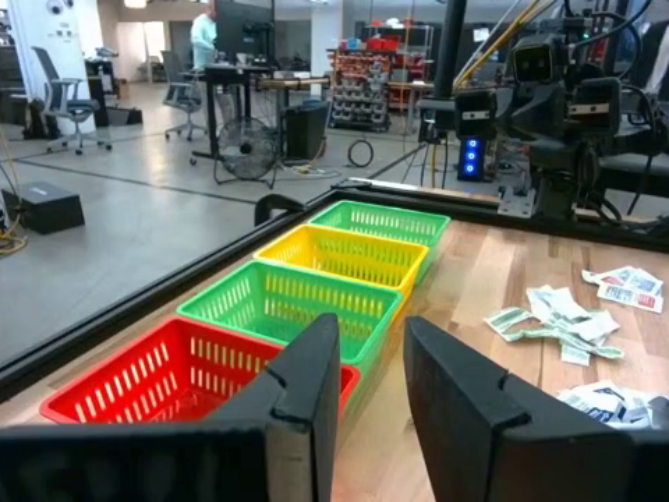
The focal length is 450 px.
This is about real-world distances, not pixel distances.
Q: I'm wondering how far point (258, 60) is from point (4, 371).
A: 139.7 inches
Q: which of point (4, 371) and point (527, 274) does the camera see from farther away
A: Point (527, 274)
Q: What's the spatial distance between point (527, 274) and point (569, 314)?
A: 3.9 inches
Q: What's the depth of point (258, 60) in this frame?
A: 139.1 inches
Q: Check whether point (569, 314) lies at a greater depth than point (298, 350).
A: Yep
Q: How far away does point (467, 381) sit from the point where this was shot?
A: 2.9 inches
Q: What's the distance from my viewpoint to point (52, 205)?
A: 104.3 inches
